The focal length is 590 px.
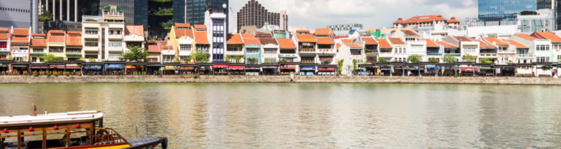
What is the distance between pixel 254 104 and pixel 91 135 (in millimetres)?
25974

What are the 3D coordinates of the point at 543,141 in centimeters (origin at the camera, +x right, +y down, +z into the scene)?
(1231, 313, 2743)

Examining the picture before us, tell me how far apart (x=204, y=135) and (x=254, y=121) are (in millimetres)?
6149

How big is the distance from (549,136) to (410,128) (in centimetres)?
682

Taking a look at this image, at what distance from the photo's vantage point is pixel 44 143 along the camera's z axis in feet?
63.5

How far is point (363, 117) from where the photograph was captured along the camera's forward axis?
3700 cm

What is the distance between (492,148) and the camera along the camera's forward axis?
82.9 feet

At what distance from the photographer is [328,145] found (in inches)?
1013

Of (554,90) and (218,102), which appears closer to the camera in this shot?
(218,102)

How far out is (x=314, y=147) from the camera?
82.6ft

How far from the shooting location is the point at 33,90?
6346 centimetres

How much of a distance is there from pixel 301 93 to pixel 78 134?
131ft

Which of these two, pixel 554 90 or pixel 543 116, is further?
pixel 554 90

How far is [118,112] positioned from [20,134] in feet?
63.9

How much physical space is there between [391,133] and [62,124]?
644 inches

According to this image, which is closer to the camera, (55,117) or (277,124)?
(55,117)

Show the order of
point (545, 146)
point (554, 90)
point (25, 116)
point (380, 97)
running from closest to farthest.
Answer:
point (25, 116), point (545, 146), point (380, 97), point (554, 90)

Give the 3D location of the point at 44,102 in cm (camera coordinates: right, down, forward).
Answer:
(-1891, 221, 4704)

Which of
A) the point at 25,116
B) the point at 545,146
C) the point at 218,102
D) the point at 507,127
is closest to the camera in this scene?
the point at 25,116

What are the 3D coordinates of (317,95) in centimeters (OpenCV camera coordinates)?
(372, 206, 5809)

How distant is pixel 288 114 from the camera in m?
37.9

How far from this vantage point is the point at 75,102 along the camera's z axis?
4613 centimetres

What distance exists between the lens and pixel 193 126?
3185cm
